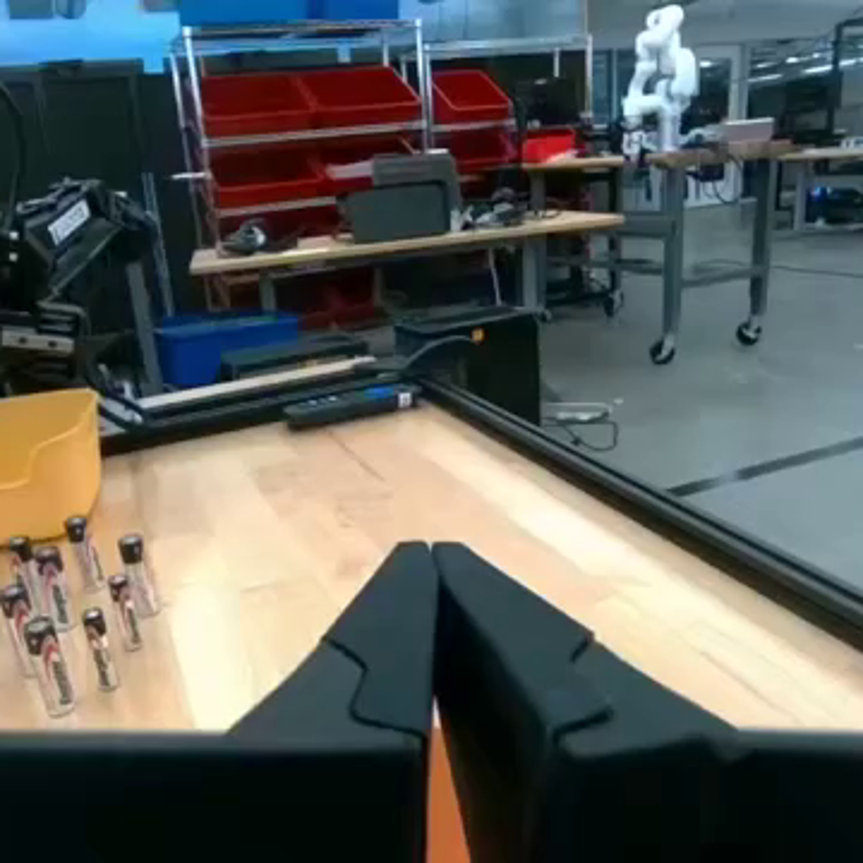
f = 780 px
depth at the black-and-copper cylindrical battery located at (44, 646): 14.2 in.
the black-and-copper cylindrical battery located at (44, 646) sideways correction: Left 6.3 in.
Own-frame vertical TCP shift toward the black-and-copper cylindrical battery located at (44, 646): Down.
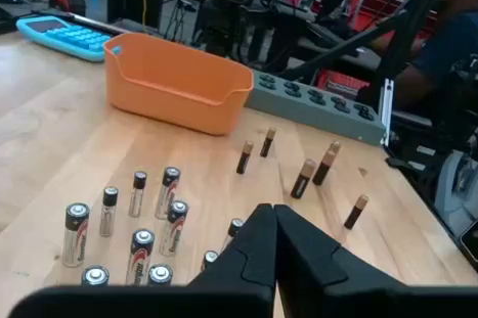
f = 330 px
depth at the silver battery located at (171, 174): 11.3 in.
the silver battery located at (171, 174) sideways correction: Left 2.9 in.
